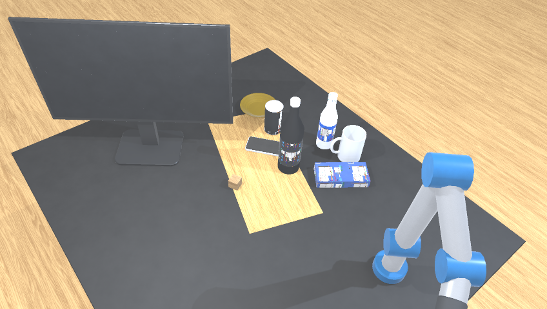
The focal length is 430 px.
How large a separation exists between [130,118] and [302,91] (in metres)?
0.715

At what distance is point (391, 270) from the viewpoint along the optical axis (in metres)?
1.201

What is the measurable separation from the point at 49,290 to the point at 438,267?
183.7cm

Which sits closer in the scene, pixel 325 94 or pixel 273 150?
pixel 273 150

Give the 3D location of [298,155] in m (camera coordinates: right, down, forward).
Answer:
(0.085, 0.003, 1.426)

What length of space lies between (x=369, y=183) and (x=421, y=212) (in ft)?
1.561

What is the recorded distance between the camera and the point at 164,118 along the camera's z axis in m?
1.425

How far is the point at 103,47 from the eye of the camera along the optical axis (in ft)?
4.007

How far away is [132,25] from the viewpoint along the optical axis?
117.2cm

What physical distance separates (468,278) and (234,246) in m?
0.654

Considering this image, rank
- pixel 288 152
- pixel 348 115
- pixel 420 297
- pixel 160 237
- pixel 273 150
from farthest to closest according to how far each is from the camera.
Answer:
pixel 348 115
pixel 273 150
pixel 288 152
pixel 160 237
pixel 420 297

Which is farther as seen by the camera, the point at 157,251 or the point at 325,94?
the point at 325,94

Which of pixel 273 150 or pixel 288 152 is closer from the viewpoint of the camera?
pixel 288 152

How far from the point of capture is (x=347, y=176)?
1441 mm

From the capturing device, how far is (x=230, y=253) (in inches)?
49.69

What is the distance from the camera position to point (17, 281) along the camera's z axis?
205.0 cm

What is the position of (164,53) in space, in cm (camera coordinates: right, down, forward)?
(-31.3, -29.3, 123.7)

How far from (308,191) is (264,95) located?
0.495 meters

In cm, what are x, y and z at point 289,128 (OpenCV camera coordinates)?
(4.9, -8.1, 133.4)

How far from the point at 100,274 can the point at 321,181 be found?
723 millimetres

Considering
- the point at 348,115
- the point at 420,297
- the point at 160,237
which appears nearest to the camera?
the point at 420,297

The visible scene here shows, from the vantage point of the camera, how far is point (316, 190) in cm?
143.7

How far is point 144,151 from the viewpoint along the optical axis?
4.947 ft
